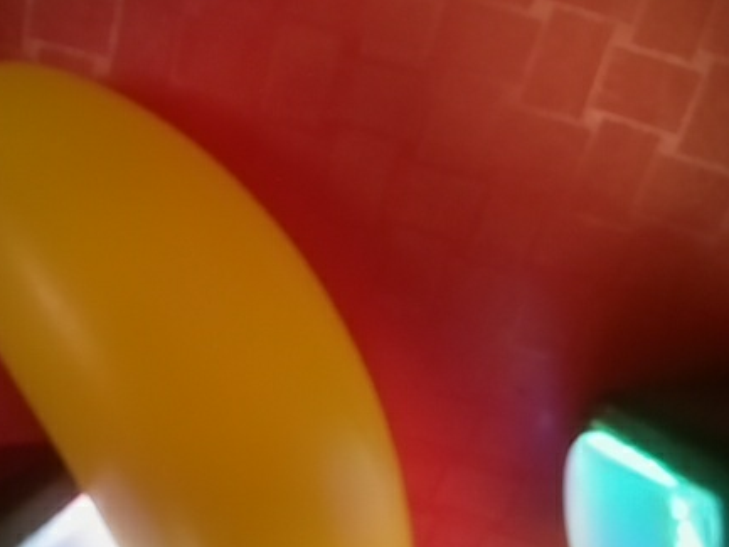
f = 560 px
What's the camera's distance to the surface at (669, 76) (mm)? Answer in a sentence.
The surface at (669, 76) is at a depth of 65 mm.
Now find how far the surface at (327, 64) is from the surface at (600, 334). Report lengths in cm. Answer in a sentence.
A string stretched from the surface at (600, 334) to the surface at (327, 64) would measure 5.0 cm.
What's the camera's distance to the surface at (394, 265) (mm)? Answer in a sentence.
Seen from the camera, the surface at (394, 265) lies at a depth of 73 mm.
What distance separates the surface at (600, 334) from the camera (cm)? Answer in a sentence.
In this image, the depth of the surface at (600, 334) is roughly 7.4 cm.
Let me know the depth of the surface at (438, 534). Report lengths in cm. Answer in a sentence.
Relative to the camera, the surface at (438, 534) sits at a depth of 8.4 cm.
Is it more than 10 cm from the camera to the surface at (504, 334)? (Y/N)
N.
